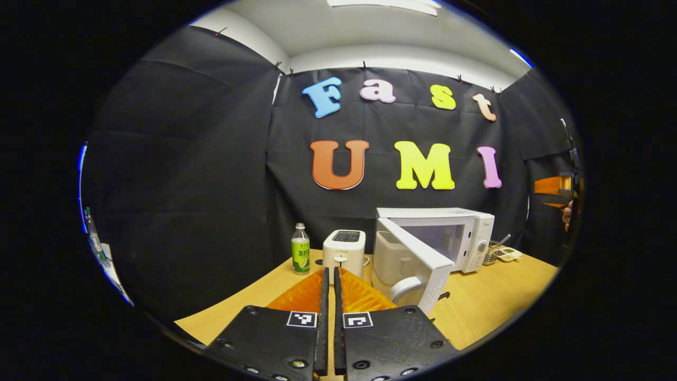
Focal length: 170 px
Q: what is distance of the point at (244, 165) to the camera
A: approximately 30.6 inches
Q: Looking at this photo, what's the depth of the white microwave oven located at (465, 238)?
A: approximately 16.9 inches
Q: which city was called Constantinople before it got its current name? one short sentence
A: Istanbul was formerly called Constantinople.
Q: Let me know the depth of the point at (455, 289).
A: approximately 13.4 inches
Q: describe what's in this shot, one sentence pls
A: A fisheye view over a gripper facing a wooden table with a green bottle, a small white appliance and an open white microwave, in front of a black curtain with colourful letters spelling "Fast UMI".
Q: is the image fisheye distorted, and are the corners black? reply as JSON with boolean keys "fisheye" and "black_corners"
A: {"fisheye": true, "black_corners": true}
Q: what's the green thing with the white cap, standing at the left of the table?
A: a drink bottle
Q: Where along the depth axis is the point at (260, 297), counting from the camera?
A: approximately 13.4 inches
